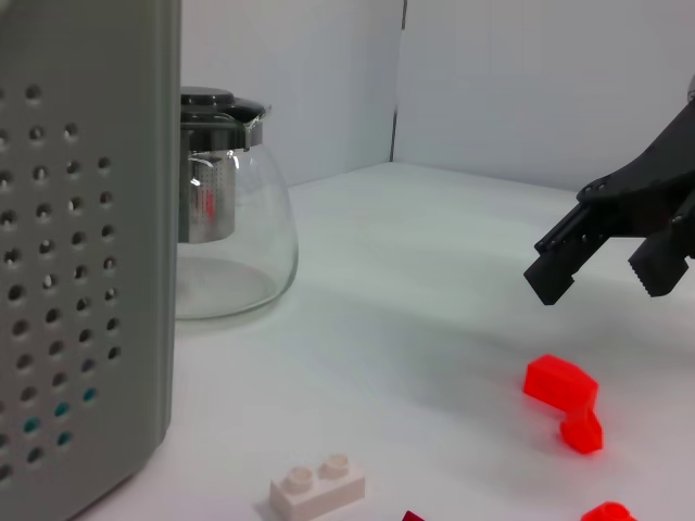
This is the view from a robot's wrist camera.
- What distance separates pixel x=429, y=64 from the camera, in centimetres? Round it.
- roughly 83 cm
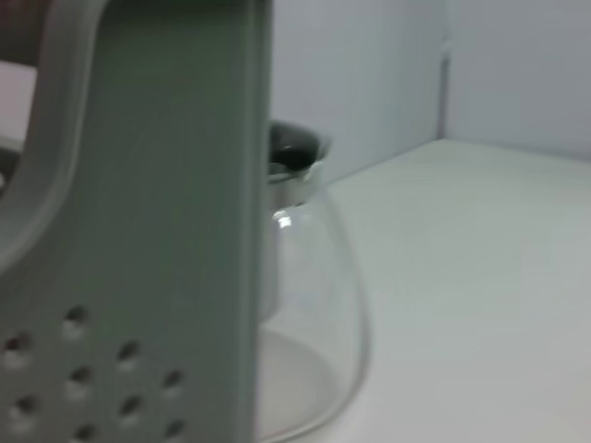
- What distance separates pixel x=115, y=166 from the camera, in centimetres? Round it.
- roughly 13 cm
